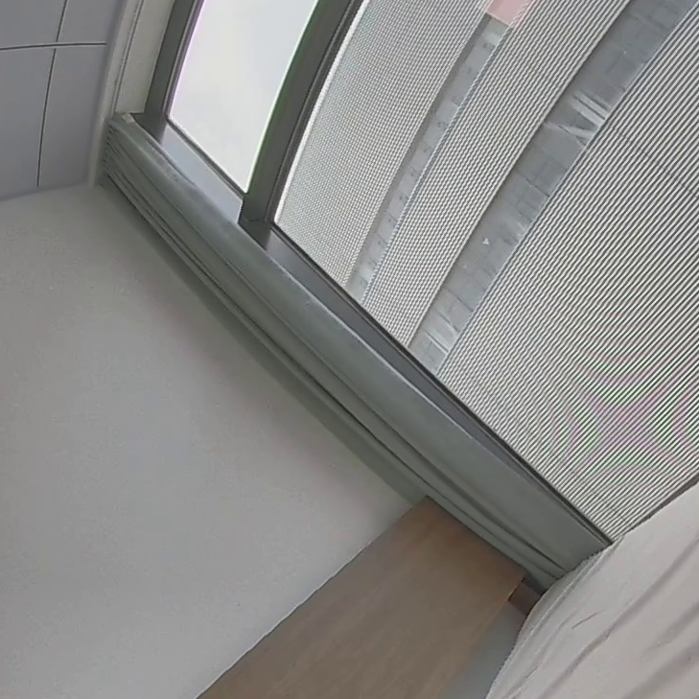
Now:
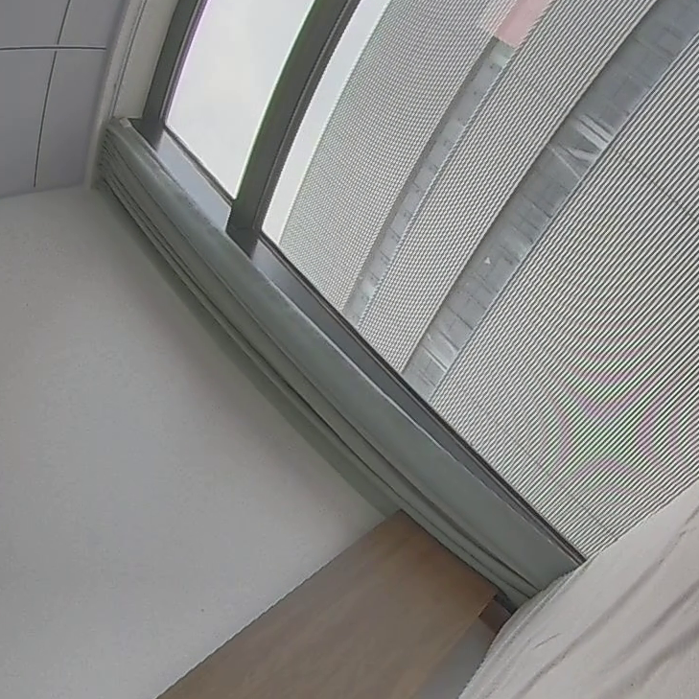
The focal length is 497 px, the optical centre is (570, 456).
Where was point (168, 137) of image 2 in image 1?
[172, 130]
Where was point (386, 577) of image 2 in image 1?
[418, 564]
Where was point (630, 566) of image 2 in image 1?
[665, 546]
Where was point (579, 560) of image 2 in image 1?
[606, 541]
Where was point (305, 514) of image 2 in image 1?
[333, 504]
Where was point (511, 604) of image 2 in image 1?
[539, 586]
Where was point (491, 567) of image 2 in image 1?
[519, 550]
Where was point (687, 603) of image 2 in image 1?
out of view
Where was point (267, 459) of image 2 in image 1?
[292, 452]
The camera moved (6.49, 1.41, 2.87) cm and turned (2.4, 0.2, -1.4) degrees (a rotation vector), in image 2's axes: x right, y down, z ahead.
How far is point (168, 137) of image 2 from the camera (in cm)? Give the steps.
Match in image 1: (172, 130)
Lens distortion: too large to triangulate
Depth by eye ≈ 150.4 cm
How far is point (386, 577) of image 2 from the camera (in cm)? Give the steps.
Match in image 1: (418, 564)
Lens distortion: too large to triangulate
Depth by eye ≈ 129.0 cm
